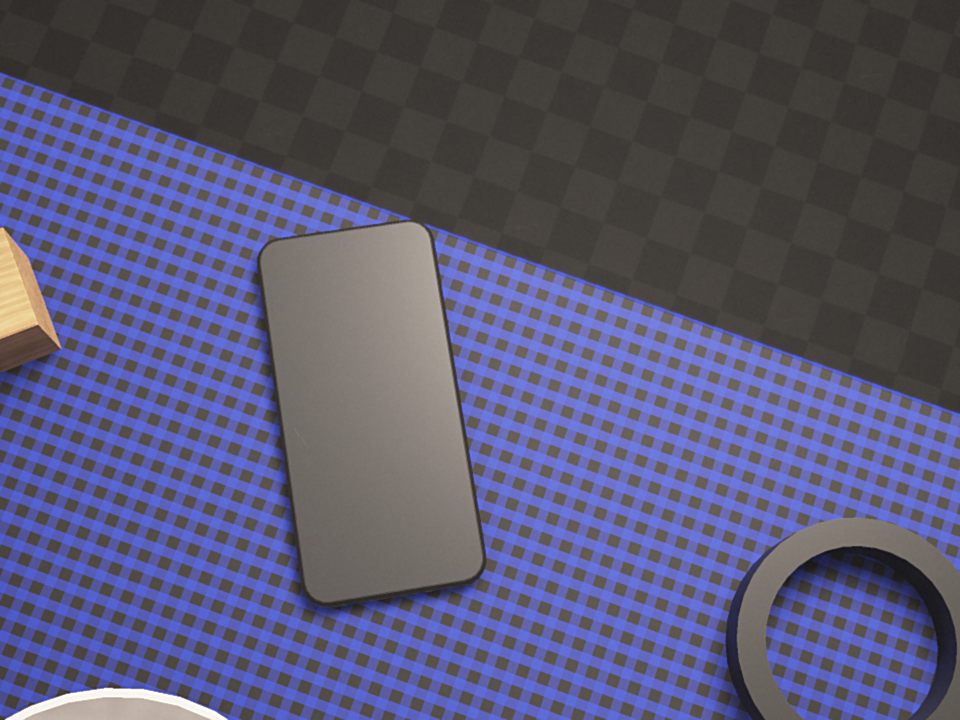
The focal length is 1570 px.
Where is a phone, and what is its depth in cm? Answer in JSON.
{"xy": [370, 414], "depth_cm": 64.8}
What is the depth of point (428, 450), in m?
0.645
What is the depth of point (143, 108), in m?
1.652
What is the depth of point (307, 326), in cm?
65.5
